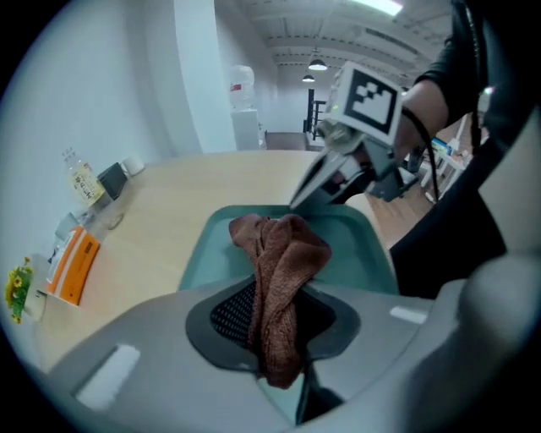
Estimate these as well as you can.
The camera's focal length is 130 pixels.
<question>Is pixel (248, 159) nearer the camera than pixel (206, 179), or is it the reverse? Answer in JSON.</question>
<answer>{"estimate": "pixel (206, 179)"}</answer>
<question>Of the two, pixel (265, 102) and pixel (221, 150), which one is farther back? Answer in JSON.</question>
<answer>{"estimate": "pixel (265, 102)"}</answer>
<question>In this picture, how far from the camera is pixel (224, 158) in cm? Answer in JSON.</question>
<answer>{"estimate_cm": 38.6}</answer>
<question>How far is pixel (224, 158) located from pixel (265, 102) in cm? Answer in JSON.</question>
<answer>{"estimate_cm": 409.5}</answer>
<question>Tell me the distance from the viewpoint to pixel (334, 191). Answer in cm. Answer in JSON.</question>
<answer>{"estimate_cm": 14.5}</answer>
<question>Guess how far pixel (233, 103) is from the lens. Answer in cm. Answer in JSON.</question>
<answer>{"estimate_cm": 111.8}</answer>
